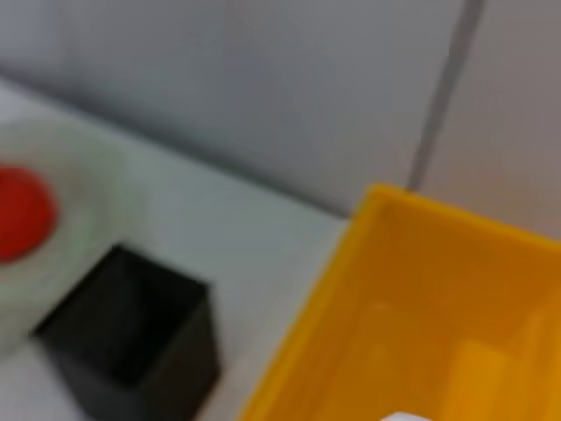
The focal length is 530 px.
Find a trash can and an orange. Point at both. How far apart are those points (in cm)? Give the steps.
Trash can: at (437, 324), depth ≈ 41.2 cm
Orange: at (22, 215), depth ≈ 42.6 cm
Difference in the image plane ≈ 33.7 cm
Depth difference = 42.6 - 41.2 = 1.4 cm
Distance = √(difference in the image plane² + depth difference²) = √(33.7² + 1.4²) = 33.7 cm
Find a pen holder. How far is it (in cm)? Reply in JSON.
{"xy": [131, 342], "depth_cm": 38.6}
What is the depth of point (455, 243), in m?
0.37
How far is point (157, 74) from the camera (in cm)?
52.7
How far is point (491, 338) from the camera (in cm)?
39.7
